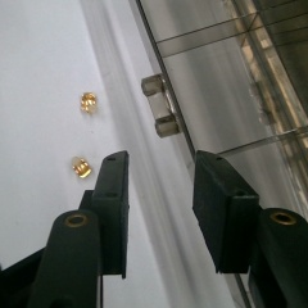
Say which is more distant from the camera: pixel x=110, y=107 or pixel x=203, y=165.
pixel x=110, y=107
I want to know how far pixel x=15, y=187 is from pixel x=257, y=109. Report lengths in inches. No need to be exact. Number only.
7
What's the distance from my viewpoint to pixel x=28, y=87 (inches)? No need to be exact. Number only.
8
